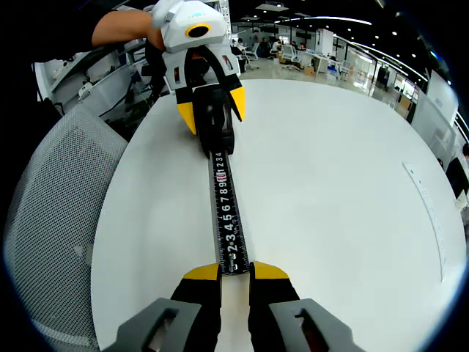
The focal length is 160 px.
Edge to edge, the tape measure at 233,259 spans 2.4 cm.
